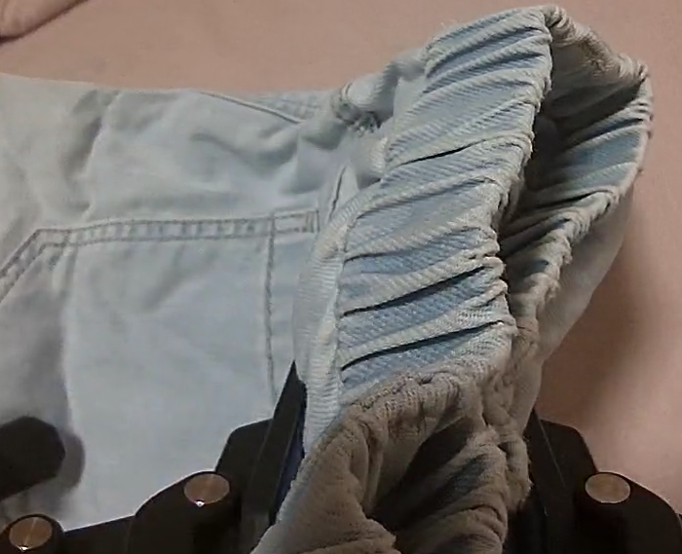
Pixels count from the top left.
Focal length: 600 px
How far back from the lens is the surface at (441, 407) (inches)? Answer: 3.2 inches or so.
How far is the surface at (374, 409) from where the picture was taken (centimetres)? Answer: Approximately 8.1 centimetres.
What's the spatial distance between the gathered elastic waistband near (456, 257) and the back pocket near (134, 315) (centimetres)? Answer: Best guess: 11.7 centimetres.
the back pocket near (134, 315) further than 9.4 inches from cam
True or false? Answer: False
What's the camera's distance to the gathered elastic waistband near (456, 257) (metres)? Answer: The depth is 0.091 metres.
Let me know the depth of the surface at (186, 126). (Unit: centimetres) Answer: Around 19.0 centimetres.
